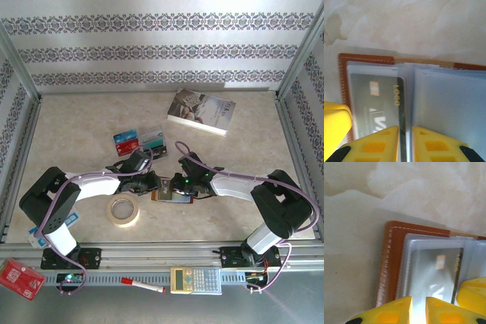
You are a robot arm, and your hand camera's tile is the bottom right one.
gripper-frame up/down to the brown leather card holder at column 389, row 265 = Up 26 millimeters
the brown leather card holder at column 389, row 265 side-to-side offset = Left 18 millimeters
